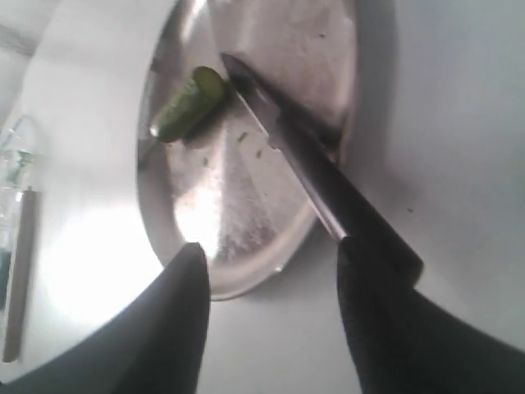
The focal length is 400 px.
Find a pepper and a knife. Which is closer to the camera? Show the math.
Pepper: pixel (188, 103), depth: about 30.3 cm
Knife: pixel (328, 185), depth: about 16.8 cm
Compare the depths: 16.8 < 30.3
Closer to the camera: knife
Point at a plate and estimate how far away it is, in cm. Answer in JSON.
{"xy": [238, 213], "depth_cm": 28.4}
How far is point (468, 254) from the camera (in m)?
0.170
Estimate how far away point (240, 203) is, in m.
0.284
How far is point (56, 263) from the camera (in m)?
0.614
